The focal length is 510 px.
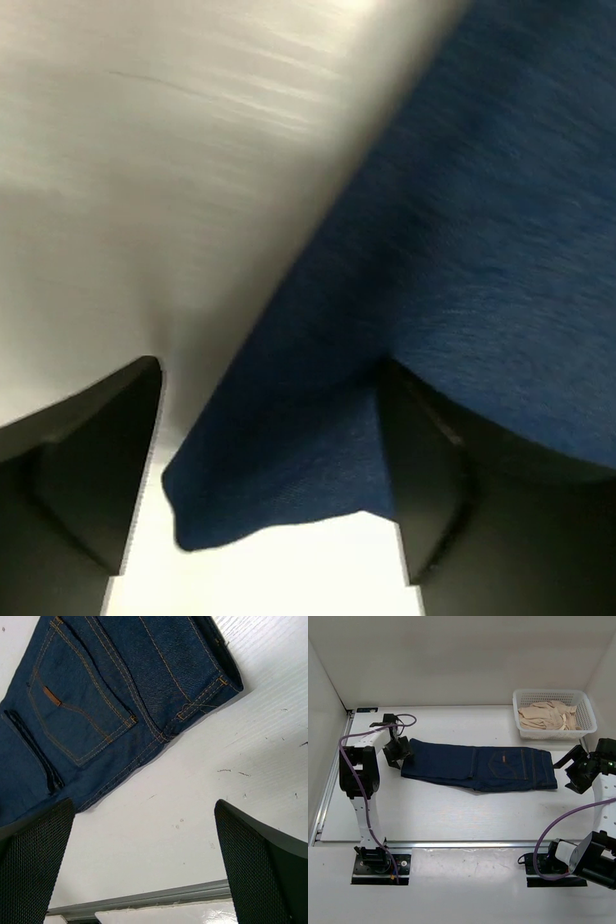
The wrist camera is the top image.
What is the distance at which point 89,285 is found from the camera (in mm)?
129

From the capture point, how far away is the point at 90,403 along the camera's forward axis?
0.337ft

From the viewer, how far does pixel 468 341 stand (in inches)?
5.99

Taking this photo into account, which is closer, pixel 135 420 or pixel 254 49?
pixel 254 49

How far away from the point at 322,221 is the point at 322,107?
2.7cm

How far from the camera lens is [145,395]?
0.133m

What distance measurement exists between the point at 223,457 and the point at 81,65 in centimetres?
11.8

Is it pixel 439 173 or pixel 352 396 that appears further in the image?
pixel 352 396

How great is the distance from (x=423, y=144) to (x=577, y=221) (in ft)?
0.162

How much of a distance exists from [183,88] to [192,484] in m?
0.125

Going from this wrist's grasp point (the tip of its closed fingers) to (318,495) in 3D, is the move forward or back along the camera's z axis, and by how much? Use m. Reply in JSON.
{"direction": "forward", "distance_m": 0.033}

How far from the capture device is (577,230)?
13.4 cm

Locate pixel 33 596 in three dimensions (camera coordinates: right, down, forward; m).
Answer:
(-0.044, 0.046, 0.077)

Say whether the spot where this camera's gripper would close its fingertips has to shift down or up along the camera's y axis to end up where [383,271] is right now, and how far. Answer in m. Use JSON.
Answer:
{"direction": "up", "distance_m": 0.028}

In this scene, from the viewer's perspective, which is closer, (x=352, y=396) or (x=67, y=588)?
(x=67, y=588)

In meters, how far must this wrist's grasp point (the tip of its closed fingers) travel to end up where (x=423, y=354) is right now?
0.047

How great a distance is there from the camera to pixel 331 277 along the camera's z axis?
131 mm

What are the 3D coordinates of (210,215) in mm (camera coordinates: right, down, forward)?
(-24, -23, 123)

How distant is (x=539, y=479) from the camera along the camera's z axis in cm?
6.1

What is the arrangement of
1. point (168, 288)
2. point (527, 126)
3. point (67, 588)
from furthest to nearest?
point (168, 288) → point (527, 126) → point (67, 588)

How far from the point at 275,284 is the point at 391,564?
0.198 metres

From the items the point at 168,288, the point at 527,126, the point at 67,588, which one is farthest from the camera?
the point at 168,288

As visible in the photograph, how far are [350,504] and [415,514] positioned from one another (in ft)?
0.314

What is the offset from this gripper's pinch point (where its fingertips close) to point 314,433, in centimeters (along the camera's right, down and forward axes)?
(1.4, 2.1, 1.1)

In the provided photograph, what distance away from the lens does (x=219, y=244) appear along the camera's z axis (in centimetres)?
12.8

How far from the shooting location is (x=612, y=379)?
178 mm

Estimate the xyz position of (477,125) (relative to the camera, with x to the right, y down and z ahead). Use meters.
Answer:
(0.037, -0.040, 0.111)
